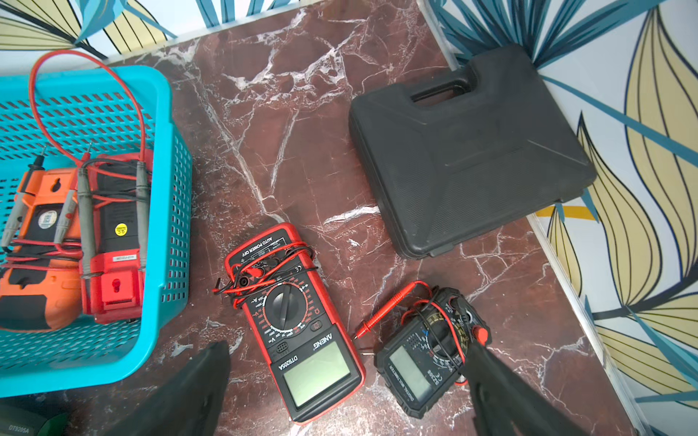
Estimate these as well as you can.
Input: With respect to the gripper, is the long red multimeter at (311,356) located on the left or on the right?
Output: left
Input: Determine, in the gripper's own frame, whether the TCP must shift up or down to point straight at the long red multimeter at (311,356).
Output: You'd move down.
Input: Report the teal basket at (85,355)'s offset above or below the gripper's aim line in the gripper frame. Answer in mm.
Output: It's 102 millimeters down.
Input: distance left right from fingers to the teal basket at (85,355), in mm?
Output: About 217 millimeters left, I think.
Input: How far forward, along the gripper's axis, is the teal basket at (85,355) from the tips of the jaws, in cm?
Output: Around 7.0 centimeters to go.
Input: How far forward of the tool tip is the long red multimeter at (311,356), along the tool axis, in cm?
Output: Around 10.5 centimeters forward.
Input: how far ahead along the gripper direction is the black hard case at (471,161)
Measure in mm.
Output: Approximately 204 millimeters.
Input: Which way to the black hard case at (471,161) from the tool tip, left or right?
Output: For the black hard case at (471,161), it's right.
